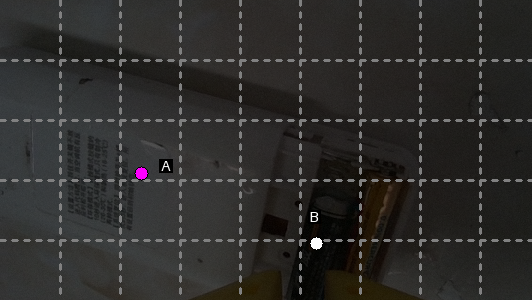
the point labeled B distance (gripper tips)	0.4 in.
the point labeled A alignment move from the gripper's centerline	Left: 1.7 in, up: 1.0 in.
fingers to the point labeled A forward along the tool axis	0.6 in.
